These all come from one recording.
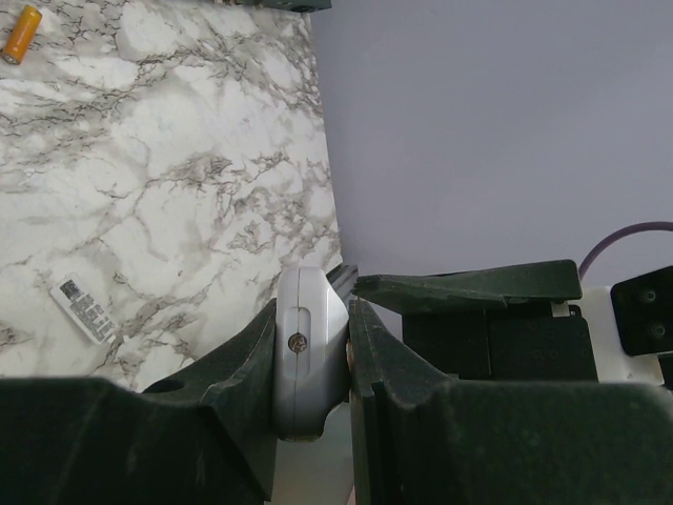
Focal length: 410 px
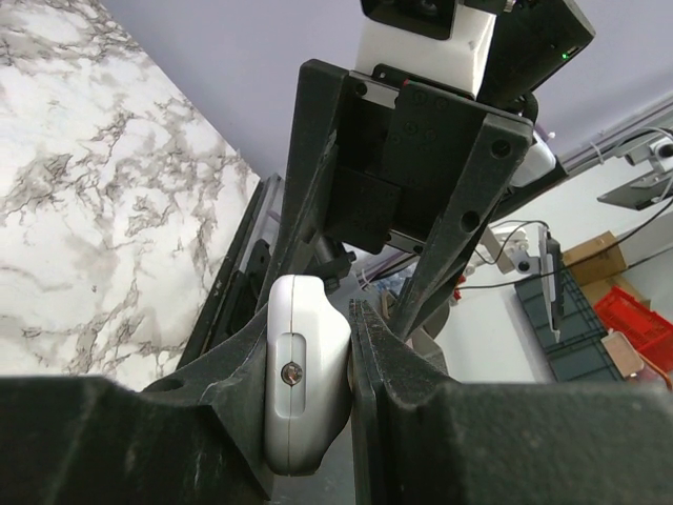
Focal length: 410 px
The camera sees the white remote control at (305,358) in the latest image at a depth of 91mm.
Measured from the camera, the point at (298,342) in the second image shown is 101mm away.
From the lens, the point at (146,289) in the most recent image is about 427mm away.
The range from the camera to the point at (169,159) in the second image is 561mm.
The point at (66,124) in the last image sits 441mm from the camera.
